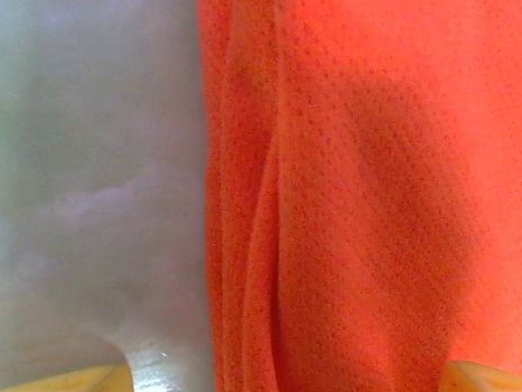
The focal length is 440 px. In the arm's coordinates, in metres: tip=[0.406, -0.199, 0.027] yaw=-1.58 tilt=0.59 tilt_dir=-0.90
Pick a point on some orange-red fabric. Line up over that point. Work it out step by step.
Orange-red fabric: pixel (421, 173)
Going straight down, the gripper lands at: (284, 354)
Offset right in the image: about 0.018 m
Offset up in the image: about 0.040 m
Image right, in the arm's axes = (cos(yaw), sin(yaw)) = (cos(-1.58), sin(-1.58)) = (-0.009, -1.000)
Image up, in the arm's axes = (-sin(yaw), cos(yaw)) = (1.000, -0.009)
Move = offset right * image right + offset up * image up = 0.018 * (-0.009, -1.000) + 0.040 * (1.000, -0.009) = (0.040, -0.018) m
Goal = tip + move = (0.406, -0.199) + (0.040, -0.018) = (0.446, -0.217) m
Length of the move = sqrt(0.040^2 + (-0.018)^2) = 0.044 m
Lined up already (within 0.02 m)? 0.044 >= 0.02, so no
